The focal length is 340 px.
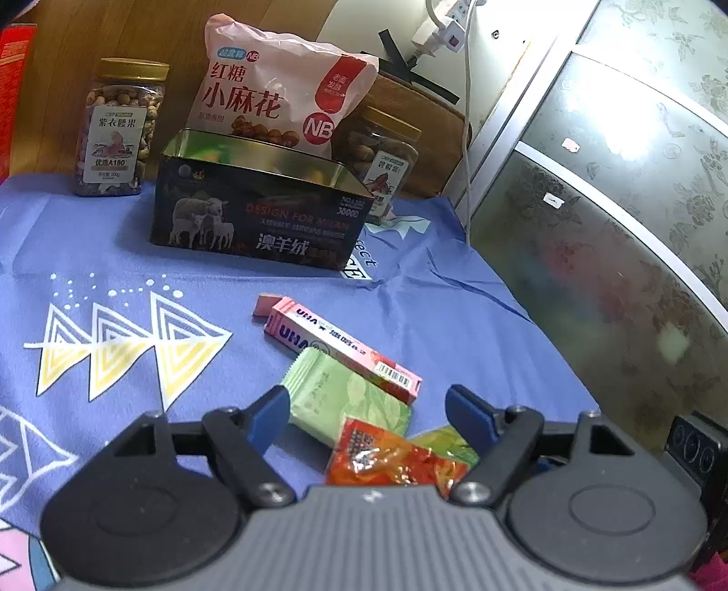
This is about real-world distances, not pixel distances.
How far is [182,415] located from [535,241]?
2.050 feet

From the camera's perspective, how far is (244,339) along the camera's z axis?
0.733 feet

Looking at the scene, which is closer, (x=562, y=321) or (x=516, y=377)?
(x=516, y=377)

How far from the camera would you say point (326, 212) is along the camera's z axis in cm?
30.4

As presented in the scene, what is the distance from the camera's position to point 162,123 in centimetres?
32.8

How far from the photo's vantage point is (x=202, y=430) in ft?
0.269

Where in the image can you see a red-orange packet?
(391,459)

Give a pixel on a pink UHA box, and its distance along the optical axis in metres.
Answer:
[345, 350], 0.231 metres

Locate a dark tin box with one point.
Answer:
(259, 223)

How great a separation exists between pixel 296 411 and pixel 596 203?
0.588 m

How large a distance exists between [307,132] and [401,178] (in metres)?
0.165

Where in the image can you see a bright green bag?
(448, 443)

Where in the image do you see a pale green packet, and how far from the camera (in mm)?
(345, 400), 198 mm

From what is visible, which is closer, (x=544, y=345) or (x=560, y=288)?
(x=544, y=345)

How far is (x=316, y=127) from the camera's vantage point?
1.243ft

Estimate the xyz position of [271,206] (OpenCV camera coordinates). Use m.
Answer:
(-0.088, -0.094, 0.279)

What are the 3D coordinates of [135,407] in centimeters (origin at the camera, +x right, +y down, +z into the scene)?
(-12.9, 5.1, 14.7)

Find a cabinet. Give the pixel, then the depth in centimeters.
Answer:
(614, 227), 46.3 centimeters

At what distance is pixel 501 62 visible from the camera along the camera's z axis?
51.9 centimetres

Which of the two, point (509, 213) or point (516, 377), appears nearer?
point (516, 377)

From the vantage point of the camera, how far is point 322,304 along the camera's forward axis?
0.958 ft

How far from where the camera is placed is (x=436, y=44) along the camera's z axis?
0.402 metres

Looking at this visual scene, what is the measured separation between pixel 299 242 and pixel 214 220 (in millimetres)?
85
